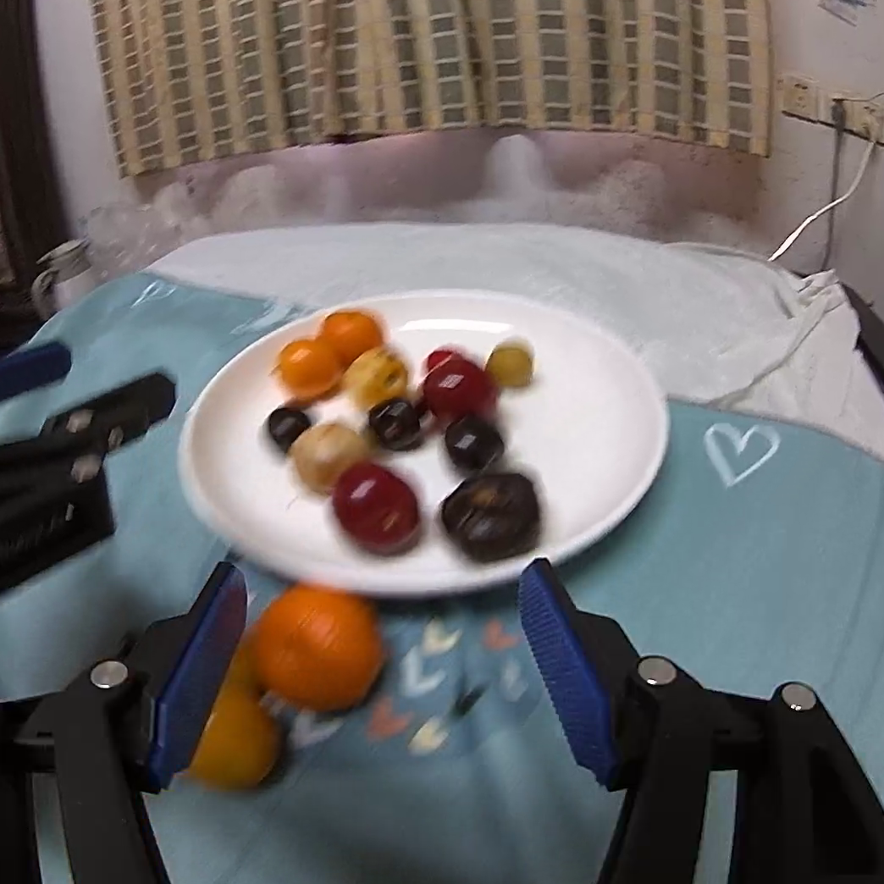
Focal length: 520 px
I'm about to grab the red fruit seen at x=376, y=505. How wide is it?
Approx. 4.0 centimeters
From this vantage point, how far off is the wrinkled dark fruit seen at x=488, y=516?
Approx. 20.0 centimeters
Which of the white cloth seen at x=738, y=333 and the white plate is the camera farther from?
The white cloth
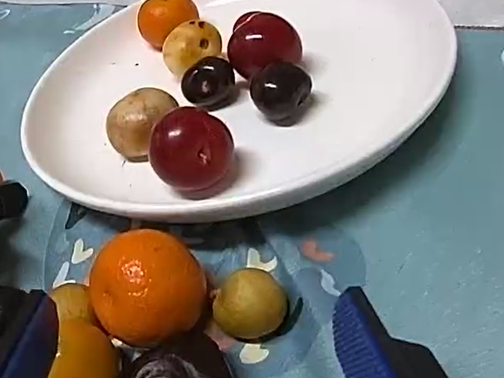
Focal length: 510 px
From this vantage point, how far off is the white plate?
Approx. 28.9 centimeters
